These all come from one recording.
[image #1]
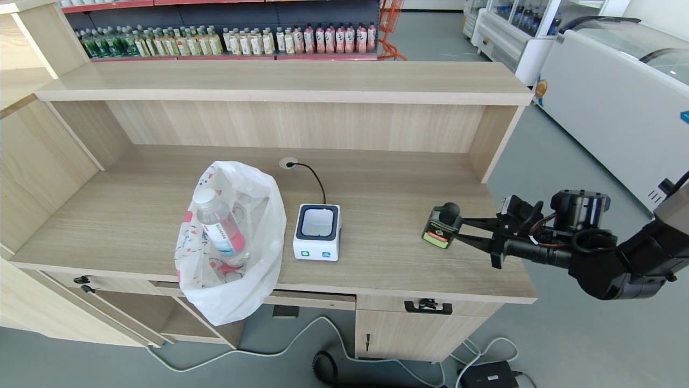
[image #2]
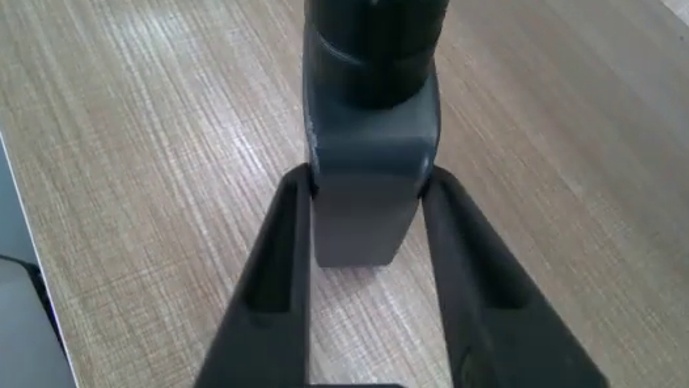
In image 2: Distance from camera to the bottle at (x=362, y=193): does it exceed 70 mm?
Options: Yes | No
Yes

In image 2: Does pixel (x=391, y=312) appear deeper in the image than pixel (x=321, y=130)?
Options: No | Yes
Yes

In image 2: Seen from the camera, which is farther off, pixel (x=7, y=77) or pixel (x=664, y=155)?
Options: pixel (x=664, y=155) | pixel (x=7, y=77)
pixel (x=664, y=155)

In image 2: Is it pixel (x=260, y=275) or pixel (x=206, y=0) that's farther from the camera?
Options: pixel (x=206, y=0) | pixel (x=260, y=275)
pixel (x=206, y=0)

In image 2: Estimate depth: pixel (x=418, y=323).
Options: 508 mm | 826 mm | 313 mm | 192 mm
192 mm

